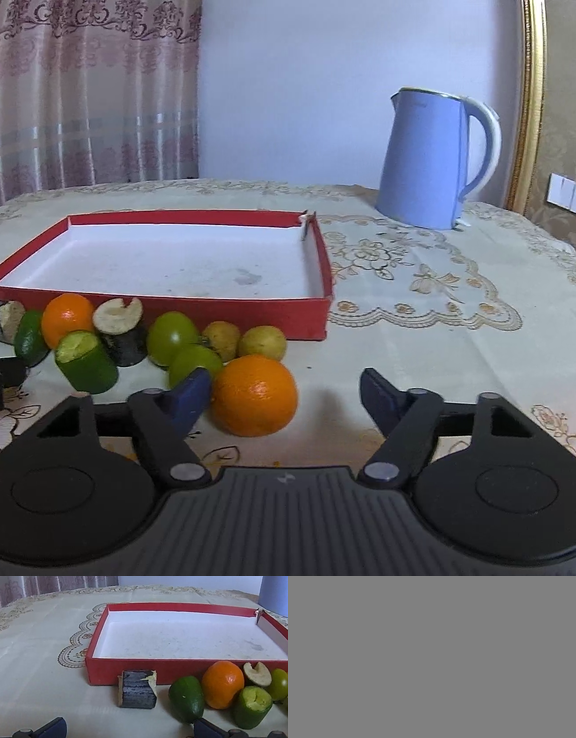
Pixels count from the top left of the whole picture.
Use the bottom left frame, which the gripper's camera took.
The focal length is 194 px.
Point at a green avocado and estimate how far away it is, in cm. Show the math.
Pixel: (187, 699)
Edge pixels: (172, 705), (203, 694)
Size in the image = √((203 - 172)² + (705 - 694)²) = 33 px
Actual size ≈ 2.8 cm
Distance = focal length · actual size / size in the image = 194 · 2.8 / 33 = 16.5 cm
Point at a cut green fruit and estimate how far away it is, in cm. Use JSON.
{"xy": [252, 706], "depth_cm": 13.6}
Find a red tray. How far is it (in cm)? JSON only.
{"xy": [198, 669], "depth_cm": 18.6}
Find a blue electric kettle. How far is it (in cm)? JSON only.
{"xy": [285, 580], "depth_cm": 37.9}
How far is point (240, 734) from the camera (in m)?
0.085
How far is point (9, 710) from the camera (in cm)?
17.4
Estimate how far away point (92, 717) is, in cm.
16.9
